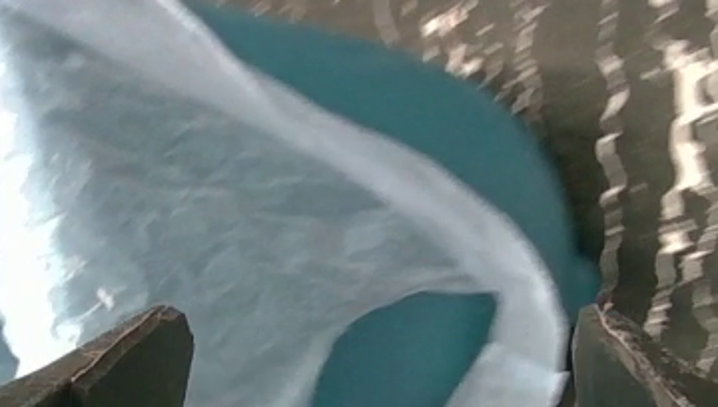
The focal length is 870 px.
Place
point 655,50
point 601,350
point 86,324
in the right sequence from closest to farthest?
1. point 601,350
2. point 86,324
3. point 655,50

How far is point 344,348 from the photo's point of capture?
0.754 ft

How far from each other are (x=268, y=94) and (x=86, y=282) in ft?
0.24

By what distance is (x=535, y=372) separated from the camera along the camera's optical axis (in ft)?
0.91

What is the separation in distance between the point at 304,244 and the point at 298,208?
1.1cm

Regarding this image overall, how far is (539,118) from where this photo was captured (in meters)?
0.41

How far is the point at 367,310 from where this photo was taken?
0.23 meters

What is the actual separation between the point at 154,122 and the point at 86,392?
0.358 ft

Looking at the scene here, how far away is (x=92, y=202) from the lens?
0.607 feet

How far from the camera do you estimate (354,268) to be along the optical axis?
0.23m

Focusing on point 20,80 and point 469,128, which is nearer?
point 20,80

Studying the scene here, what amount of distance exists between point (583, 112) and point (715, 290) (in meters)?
0.10

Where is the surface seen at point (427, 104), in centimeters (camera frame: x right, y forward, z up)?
(2.6, 32.4, 3.7)

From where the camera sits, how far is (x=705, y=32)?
35.7 centimetres

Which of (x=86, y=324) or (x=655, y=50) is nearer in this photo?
(x=86, y=324)

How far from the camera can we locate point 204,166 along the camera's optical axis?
211 mm

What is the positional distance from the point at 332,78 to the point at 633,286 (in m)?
0.18

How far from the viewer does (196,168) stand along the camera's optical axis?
20.9 cm

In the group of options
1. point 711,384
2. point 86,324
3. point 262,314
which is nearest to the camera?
point 711,384

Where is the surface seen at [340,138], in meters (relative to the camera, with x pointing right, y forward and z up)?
(-0.005, 0.239, 0.018)

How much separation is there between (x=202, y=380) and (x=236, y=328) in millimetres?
15

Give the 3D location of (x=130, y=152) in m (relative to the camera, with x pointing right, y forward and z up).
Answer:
(-0.051, 0.197, 0.011)

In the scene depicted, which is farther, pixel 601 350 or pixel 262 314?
pixel 262 314
